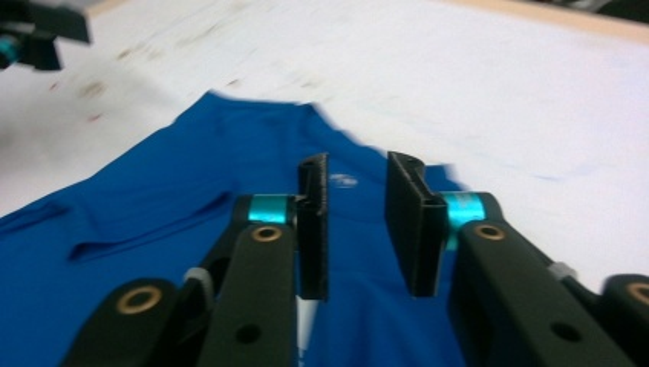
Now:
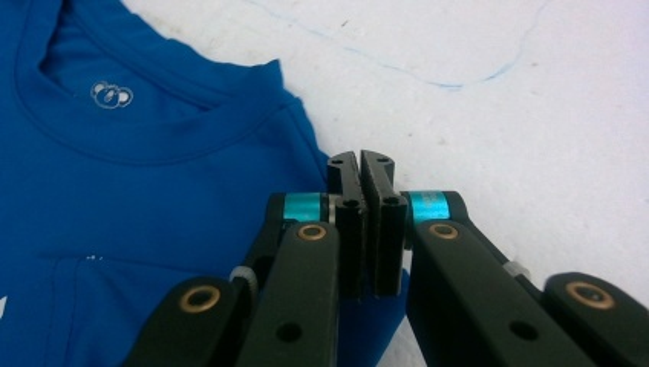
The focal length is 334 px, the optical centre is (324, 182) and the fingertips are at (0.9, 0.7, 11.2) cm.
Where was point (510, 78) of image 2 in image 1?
[591, 176]
